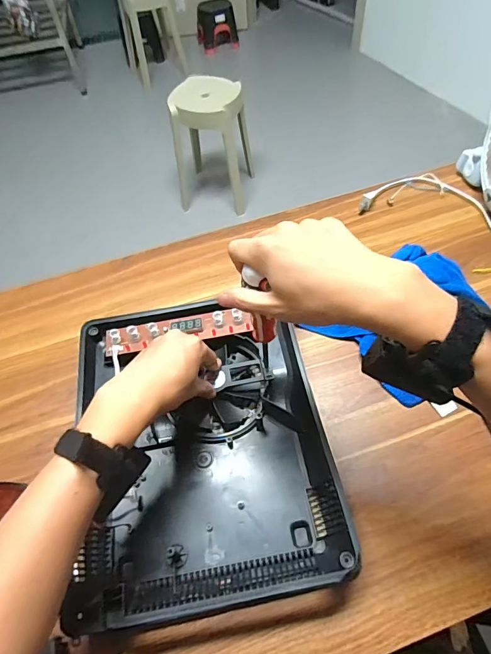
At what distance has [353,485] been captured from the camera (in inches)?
18.00

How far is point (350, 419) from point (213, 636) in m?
0.265

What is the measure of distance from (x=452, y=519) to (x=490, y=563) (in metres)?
0.048

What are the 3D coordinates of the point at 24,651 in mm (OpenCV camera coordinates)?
(-139, 205, 261)

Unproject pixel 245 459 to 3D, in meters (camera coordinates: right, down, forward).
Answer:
(0.000, 0.149, 0.467)

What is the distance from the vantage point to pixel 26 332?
61.9 cm

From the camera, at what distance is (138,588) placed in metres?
0.400

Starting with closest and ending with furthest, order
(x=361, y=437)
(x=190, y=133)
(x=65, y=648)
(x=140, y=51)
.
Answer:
1. (x=65, y=648)
2. (x=361, y=437)
3. (x=190, y=133)
4. (x=140, y=51)

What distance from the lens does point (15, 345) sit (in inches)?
23.98

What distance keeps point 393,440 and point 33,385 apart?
0.470m

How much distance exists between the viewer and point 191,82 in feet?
5.018

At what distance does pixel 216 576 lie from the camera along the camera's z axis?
0.408m

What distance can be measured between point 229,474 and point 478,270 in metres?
0.478

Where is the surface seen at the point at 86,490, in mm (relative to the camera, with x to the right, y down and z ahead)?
(-121, 124, 314)

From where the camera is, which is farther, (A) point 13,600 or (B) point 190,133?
(B) point 190,133

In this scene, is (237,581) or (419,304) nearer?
(419,304)

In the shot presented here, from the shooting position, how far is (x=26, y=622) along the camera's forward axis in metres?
0.264

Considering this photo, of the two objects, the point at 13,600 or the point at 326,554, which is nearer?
the point at 13,600

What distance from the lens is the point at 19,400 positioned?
54.6cm

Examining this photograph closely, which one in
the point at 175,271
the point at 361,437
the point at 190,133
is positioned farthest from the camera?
the point at 190,133

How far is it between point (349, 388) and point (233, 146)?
1.312m

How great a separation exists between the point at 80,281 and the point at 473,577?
2.068 feet

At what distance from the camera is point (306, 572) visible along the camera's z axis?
15.64 inches
